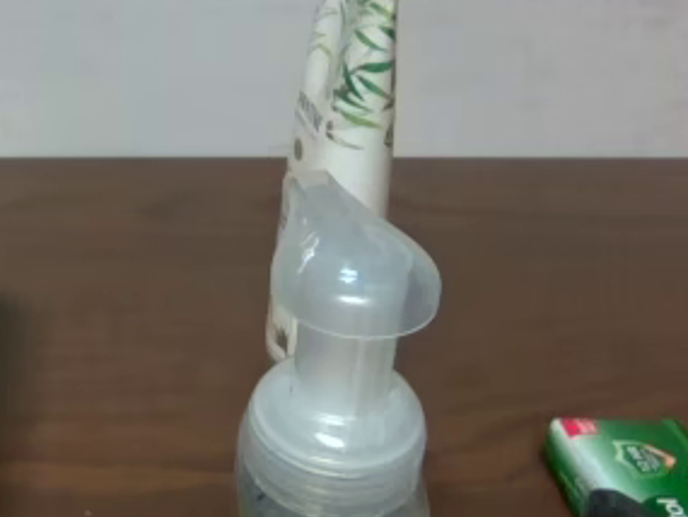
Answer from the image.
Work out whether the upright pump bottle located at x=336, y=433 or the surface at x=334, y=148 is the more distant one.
the surface at x=334, y=148
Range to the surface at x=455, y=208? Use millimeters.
572 mm
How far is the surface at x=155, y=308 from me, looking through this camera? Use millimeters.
427 mm
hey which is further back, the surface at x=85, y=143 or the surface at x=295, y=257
the surface at x=85, y=143
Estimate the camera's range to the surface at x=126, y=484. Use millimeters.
315 mm
